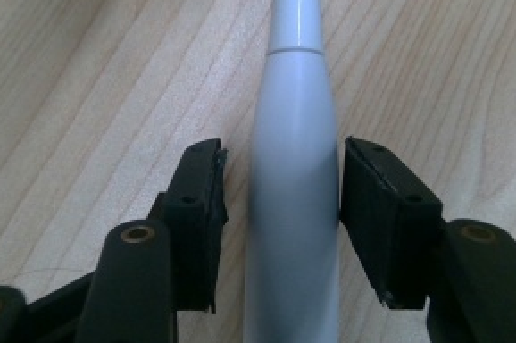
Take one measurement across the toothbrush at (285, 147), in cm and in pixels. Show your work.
Actual size ≈ 2.0 cm
Edges: (252, 147), (336, 149)
Size in pixels = √((336 − 252)² + (149 − 147)²) = 84 px
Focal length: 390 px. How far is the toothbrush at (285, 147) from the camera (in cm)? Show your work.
Depth = focal length × actual size / size in pixels = 390 × 2.0 / 84 = 9.3 cm
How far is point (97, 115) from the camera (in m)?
0.118
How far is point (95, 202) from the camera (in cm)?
11.6
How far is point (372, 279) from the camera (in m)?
0.081
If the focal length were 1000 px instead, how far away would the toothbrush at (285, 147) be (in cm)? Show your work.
Depth = focal length × actual size / size in pixels = 1000 × 2.0 / 84 = 23.8 cm
